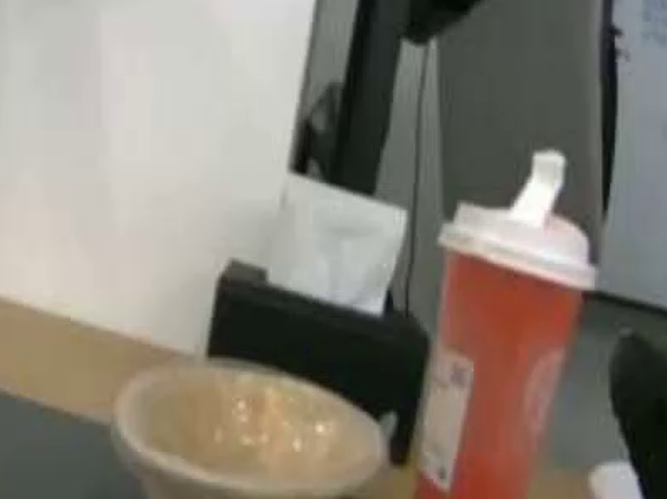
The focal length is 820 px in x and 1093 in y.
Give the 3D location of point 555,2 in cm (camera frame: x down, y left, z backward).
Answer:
(-38.9, -46.1, -185.4)

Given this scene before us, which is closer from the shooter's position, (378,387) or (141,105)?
(378,387)

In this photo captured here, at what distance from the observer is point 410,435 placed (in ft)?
2.495

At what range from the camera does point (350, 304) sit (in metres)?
0.808

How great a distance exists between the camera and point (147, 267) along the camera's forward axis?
2.954 ft

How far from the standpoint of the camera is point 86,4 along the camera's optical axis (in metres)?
0.887

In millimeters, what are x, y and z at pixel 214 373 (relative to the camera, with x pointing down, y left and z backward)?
(63, 82, -542)

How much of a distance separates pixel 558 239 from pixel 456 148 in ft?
5.762

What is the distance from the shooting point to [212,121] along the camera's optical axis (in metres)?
0.897

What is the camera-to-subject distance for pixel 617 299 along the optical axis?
284.9 centimetres

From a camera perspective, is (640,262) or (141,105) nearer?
(141,105)

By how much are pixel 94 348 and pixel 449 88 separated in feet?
4.961

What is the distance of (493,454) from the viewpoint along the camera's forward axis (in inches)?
18.21

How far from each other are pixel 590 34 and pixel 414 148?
1.056 meters

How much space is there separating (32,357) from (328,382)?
0.909ft

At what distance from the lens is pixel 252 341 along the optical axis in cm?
74.1

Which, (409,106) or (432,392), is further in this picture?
(409,106)
